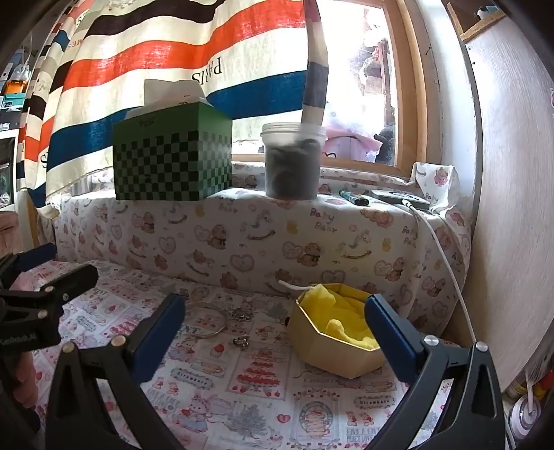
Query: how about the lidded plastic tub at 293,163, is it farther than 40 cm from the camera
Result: no
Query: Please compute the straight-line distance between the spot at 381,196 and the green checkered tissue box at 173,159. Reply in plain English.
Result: Somewhere around 29.5 cm.
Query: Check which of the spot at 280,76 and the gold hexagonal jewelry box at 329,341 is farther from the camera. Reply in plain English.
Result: The spot at 280,76 is deeper.
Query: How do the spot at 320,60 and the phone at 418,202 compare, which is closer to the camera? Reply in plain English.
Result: The spot at 320,60 sits closer.
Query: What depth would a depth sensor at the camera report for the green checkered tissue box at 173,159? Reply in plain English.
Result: 24.3 cm, roughly.
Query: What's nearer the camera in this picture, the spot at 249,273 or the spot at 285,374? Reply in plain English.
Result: The spot at 285,374 is closer.
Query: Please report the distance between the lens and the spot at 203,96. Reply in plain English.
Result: 26.3 cm.
